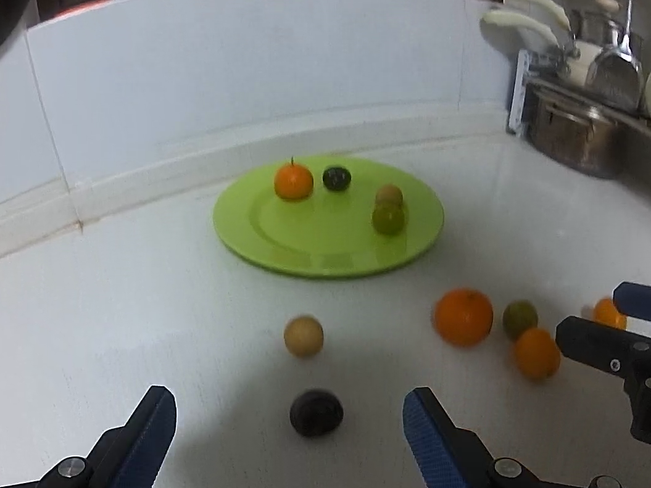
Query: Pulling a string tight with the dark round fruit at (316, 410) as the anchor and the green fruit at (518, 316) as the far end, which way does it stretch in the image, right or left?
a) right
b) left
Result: a
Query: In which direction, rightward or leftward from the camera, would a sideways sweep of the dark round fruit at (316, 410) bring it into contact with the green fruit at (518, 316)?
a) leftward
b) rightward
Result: b
